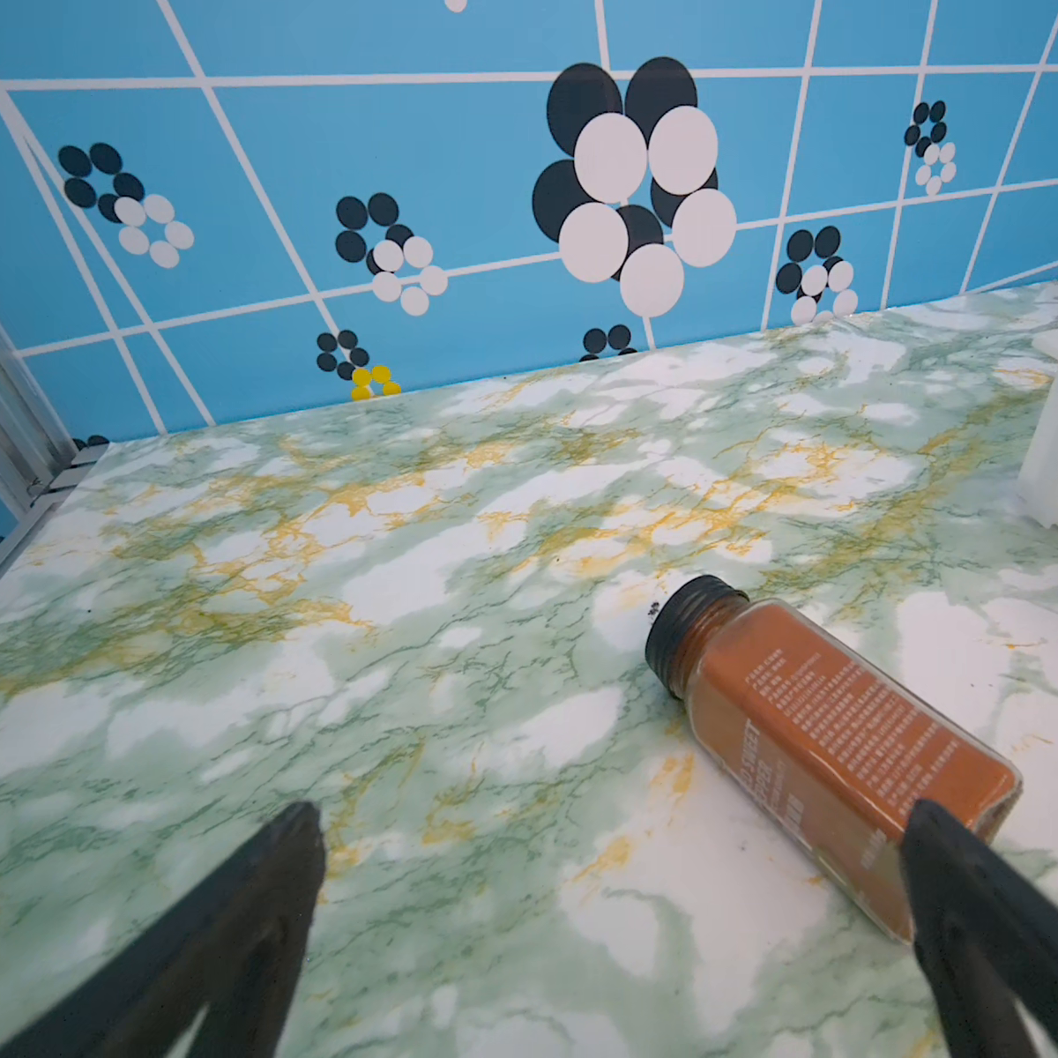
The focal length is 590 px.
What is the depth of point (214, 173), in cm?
38.0
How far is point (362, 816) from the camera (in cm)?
20.1
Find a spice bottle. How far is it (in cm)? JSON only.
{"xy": [831, 743], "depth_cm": 16.3}
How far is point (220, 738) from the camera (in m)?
0.23
